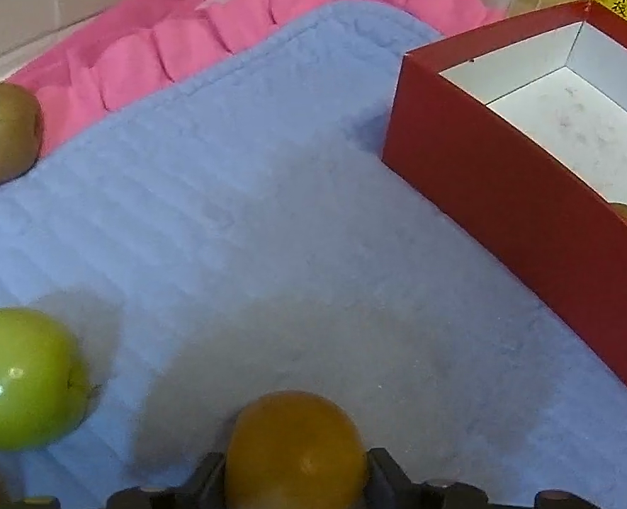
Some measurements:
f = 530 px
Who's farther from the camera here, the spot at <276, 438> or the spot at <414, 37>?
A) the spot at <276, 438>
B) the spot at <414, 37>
B) the spot at <414, 37>
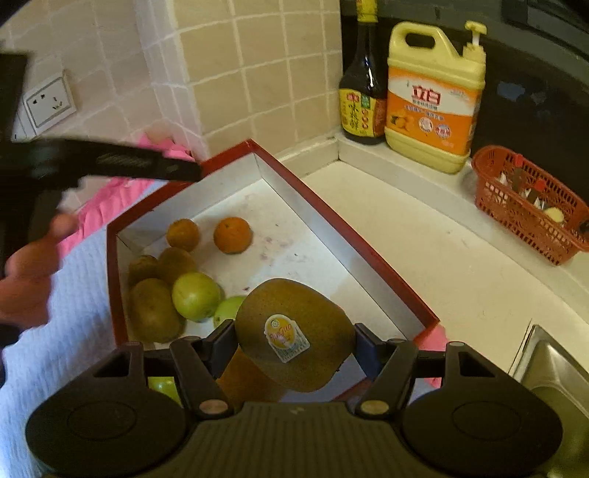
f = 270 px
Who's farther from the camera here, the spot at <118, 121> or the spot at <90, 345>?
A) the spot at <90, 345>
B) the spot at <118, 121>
B) the spot at <118, 121>
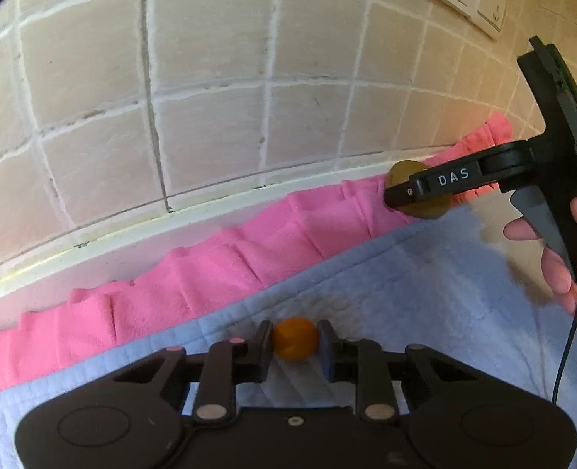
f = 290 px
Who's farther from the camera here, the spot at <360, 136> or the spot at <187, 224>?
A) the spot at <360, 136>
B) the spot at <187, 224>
A) the spot at <360, 136>
